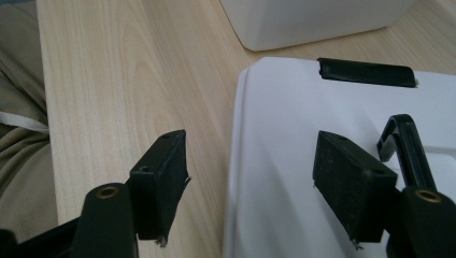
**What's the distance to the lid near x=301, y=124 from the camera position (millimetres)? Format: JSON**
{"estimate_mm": 142}

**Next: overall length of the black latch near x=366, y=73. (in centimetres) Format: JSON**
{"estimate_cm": 6.6}

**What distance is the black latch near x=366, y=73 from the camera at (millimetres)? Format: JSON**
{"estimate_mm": 160}

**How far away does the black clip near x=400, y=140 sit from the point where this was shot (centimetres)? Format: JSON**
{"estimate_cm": 8.8}

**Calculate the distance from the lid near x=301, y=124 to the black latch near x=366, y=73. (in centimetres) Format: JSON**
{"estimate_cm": 6.4}

